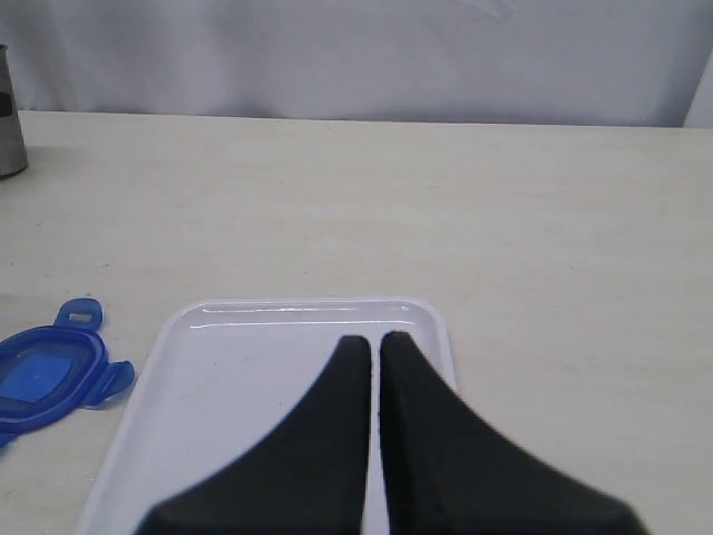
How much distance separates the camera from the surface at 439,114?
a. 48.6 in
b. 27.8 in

b

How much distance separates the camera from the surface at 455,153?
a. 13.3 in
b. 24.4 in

b

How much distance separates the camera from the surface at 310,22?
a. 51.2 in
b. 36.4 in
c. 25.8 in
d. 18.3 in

c

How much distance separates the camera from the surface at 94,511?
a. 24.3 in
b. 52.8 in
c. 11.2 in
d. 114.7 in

c

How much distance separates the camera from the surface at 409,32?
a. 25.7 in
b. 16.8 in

a

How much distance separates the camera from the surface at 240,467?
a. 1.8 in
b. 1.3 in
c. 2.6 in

c

